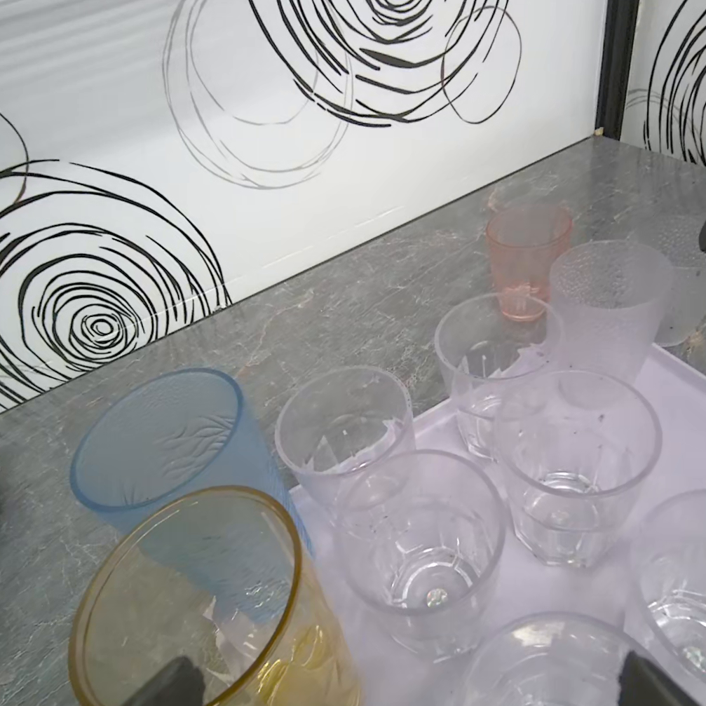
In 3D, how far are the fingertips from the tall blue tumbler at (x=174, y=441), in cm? 21.5
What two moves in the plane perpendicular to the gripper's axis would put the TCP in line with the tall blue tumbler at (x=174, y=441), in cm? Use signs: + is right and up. -13.2, -4.7
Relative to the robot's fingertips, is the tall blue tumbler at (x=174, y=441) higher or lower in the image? higher
